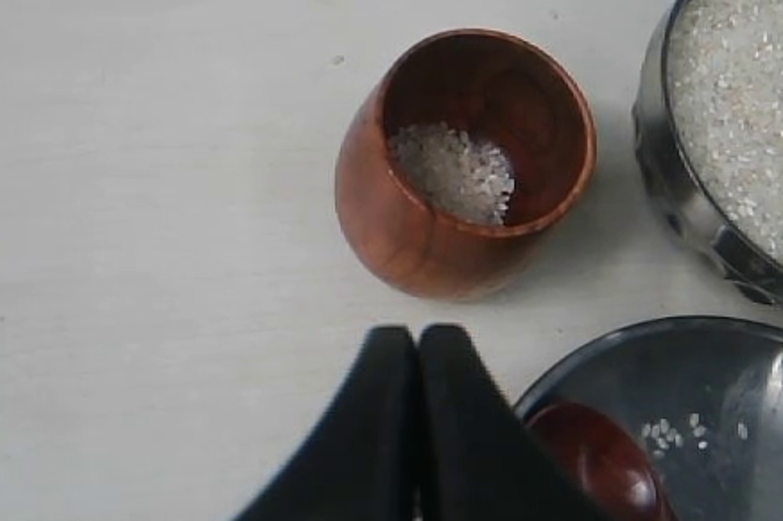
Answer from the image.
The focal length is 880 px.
The left-right offset of the full bowl near (676, 208) with respect to the end effector is 8.7 cm to the right.
The distance separating the little rice near (454, 172) from the fingertips is 18.5 cm.
For the fingertips to be even with the full bowl near (676, 208), the arm must advance 16.6 cm.
